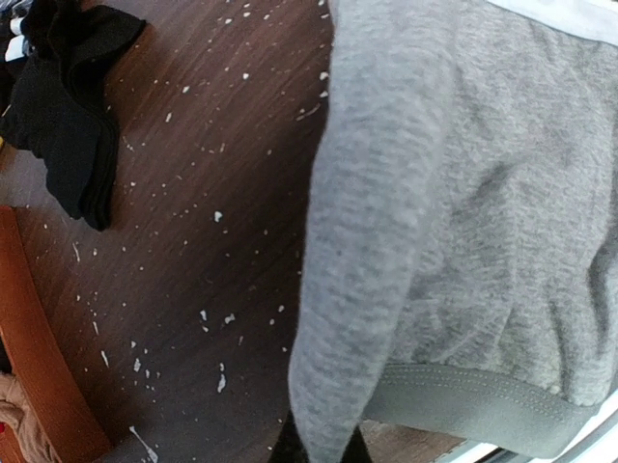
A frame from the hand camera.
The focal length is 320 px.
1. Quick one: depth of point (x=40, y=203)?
About 8.5 in.
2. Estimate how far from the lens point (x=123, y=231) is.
Point (x=123, y=231) sits about 6.9 in away.
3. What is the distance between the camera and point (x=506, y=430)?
The depth is 4.0 in.
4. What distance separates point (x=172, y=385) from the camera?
The camera is 6.5 in from point (x=172, y=385).
